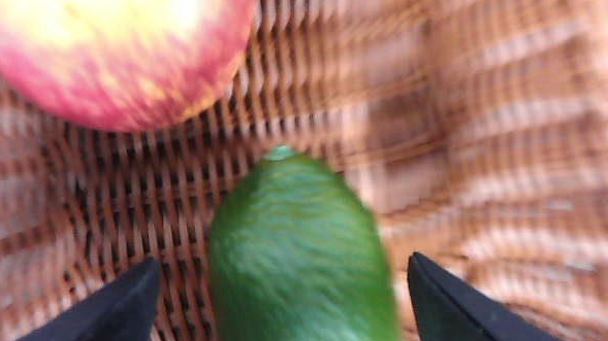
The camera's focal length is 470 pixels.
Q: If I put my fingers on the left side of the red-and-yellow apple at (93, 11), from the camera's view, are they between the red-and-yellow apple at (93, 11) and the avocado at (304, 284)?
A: no
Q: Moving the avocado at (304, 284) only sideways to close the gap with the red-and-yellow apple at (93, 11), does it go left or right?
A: left
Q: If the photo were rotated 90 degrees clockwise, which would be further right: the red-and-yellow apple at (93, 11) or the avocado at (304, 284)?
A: the red-and-yellow apple
